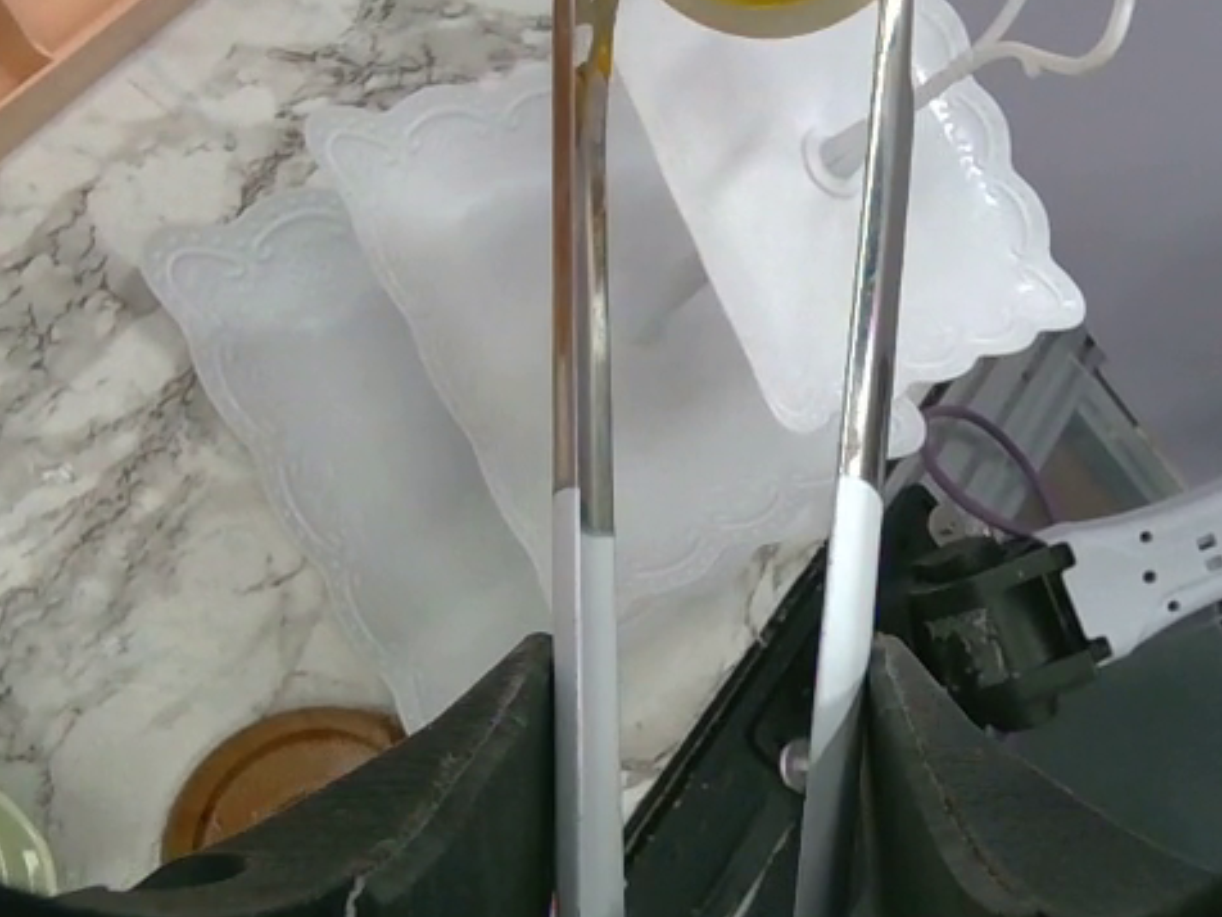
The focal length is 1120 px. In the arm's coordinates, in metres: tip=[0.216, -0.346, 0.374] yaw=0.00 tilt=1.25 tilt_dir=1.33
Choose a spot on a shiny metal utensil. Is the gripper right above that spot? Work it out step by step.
Shiny metal utensil: pixel (874, 317)
Where the gripper would land: (204, 790)
Error right in the picture ≈ 0.003 m
Error up in the picture ≈ 0.038 m
Picture right, in the arm's axes = (cos(yaw), sin(yaw)) = (cos(0.00), sin(0.00)) = (1.000, 0.000)
Picture up, in the arm's axes = (-sin(yaw), cos(yaw)) = (0.000, 1.000)
Move = error right · picture right + error up · picture up = 0.003 · (1.000, 0.000) + 0.038 · (0.000, 1.000) = (0.003, 0.038) m
New position = tip + move = (0.216, -0.346) + (0.003, 0.038) = (0.219, -0.308) m
Length of the move = √(0.003² + 0.038²) = 0.038 m
Lined up (within 0.02 m)? 0.038 ≥ 0.02, so no
